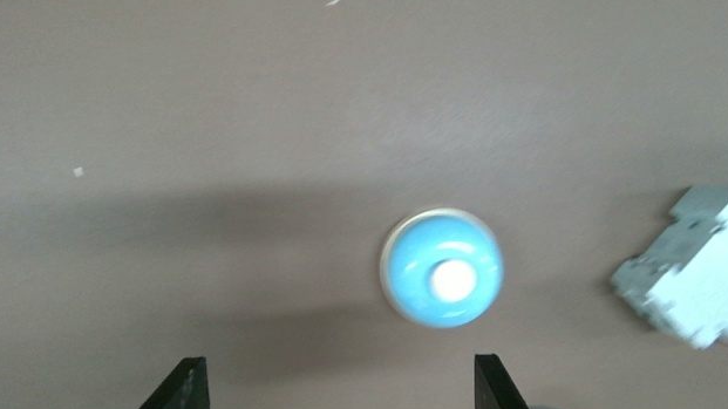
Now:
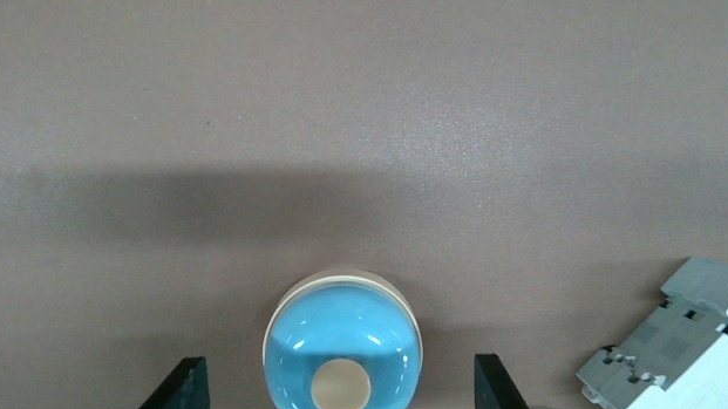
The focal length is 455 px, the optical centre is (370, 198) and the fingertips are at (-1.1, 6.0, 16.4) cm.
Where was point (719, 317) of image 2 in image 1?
[713, 222]
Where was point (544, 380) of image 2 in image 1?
[585, 285]
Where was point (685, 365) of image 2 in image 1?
[690, 257]
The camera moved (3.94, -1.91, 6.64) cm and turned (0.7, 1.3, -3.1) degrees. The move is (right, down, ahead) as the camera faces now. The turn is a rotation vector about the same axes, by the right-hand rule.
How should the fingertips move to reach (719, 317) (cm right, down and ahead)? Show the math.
Same point in image 1: (713, 222)
Lens distortion: small
With the camera's turn undone = (713, 222) rotated by (-0.7, -1.3, 3.1) degrees = (695, 245)
Shift in y = 245 - 317 = -72 px
Pixels from centre = 245 - 198 = 47 px
Depth = (focal length * move down - pixels from centre * move ahead) / shift = (455 * (-1.91) - 47 * 6.64) / (-72) = (-869.05 - 312.08) / (-72) = -1181.13 / (-72) = 16.4 cm
Right of the camera = (x - centre x) * depth / focal length = (719 - 370) * 16.4 / 455 = 12.6 cm
Down from the camera = (y - centre y) * depth / focal length = (317 - 198) * 16.4 / 455 = 4.3 cm
From the fingertips = (right, down, depth) - fingertips = (12.6, 4.3, 16.4) - (-1.1, 6.0, 16.4) = (13.7, -1.7, 0.0) cm
Between the fingers? no
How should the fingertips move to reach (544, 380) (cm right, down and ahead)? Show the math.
Same point in image 1: (585, 285)
Lens distortion: small
With the camera's turn undone = (585, 285) rotated by (-0.7, -1.3, 3.1) degrees = (568, 301)
Shift in y = 301 - 380 = -79 px
Pixels from centre = 301 - 198 = 103 px
Depth = (focal length * move down - pixels from centre * move ahead) / shift = (455 * (-1.91) - 103 * 6.64) / (-79) = (-869.05 - 683.92) / (-79) = -1552.97 / (-79) = 19.7 cm
Right of the camera = (x - centre x) * depth / focal length = (544 - 370) * 19.7 / 455 = 7.5 cm
Down from the camera = (y - centre y) * depth / focal length = (380 - 198) * 19.7 / 455 = 7.9 cm
From the fingertips = (right, down, depth) - fingertips = (7.5, 7.9, 19.7) - (-1.1, 6.0, 16.4) = (8.6, 1.9, 3.3) cm
Between the fingers? no
